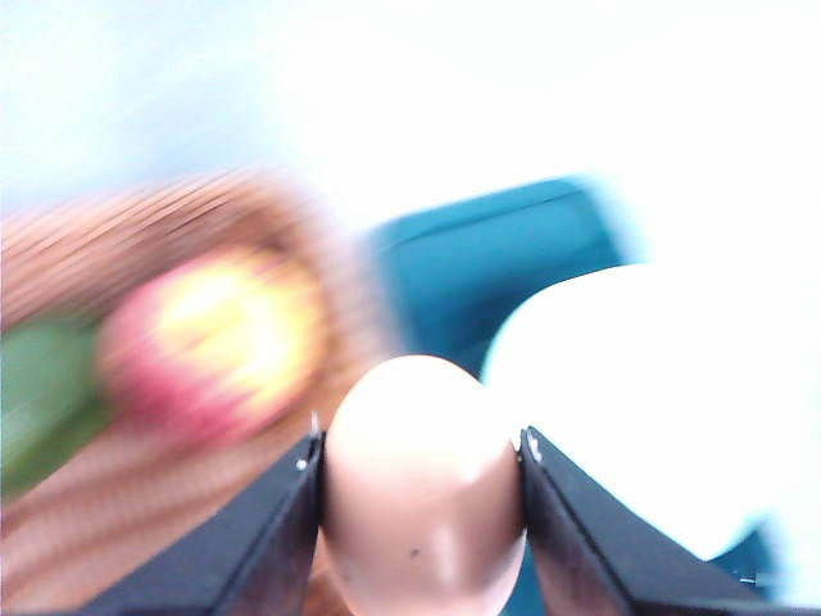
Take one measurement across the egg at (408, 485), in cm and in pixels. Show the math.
Real span ≈ 3.8 cm
Edges: (325, 485), (520, 485)
Apparent span = 520 - 325 = 195 px
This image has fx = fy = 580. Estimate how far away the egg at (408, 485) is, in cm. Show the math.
Depth = focal length * real span / apparent span = 580 * 3.8 / 195 = 11.3 cm
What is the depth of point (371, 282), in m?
0.33
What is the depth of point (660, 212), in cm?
39.5
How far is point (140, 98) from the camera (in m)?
0.33
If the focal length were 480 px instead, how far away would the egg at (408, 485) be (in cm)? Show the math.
Depth = focal length * real span / apparent span = 480 * 3.8 / 195 = 9.4 cm
